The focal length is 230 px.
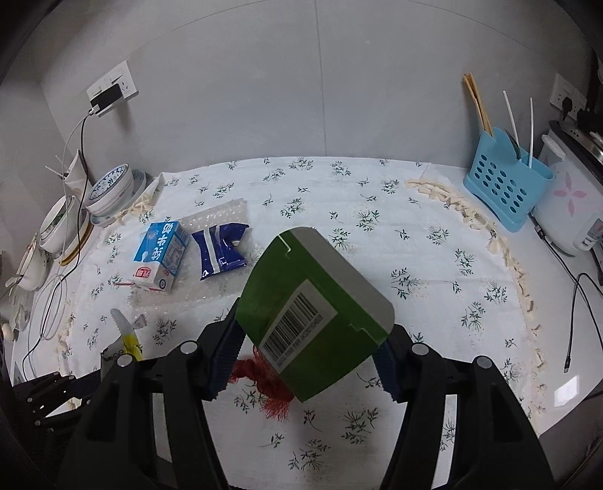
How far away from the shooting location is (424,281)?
277 millimetres

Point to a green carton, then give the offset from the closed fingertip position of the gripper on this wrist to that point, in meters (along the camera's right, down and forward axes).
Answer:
(313,305), offset (0.001, -0.018, -0.060)

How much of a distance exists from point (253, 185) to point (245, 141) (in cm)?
10.3

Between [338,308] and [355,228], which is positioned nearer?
[338,308]

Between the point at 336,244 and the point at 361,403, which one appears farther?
the point at 336,244

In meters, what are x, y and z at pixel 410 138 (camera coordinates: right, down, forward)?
(0.205, -0.213, 0.393)

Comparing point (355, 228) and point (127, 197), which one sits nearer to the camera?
point (355, 228)

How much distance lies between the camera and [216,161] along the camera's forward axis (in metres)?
0.473

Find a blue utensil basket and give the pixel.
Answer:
(505,187)

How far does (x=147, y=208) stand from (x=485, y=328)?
0.626 m

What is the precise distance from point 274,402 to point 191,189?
430mm

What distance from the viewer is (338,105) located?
361mm

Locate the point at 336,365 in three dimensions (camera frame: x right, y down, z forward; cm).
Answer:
(0.9, 3.9, 6.9)

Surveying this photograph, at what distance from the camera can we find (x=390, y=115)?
0.363m

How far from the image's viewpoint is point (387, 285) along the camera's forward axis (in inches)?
11.05

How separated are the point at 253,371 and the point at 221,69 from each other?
0.468m

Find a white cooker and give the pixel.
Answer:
(569, 203)

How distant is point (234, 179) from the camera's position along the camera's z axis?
446mm

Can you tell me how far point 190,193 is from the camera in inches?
17.14

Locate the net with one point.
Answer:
(263,381)

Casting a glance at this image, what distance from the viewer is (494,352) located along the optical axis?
0.662ft
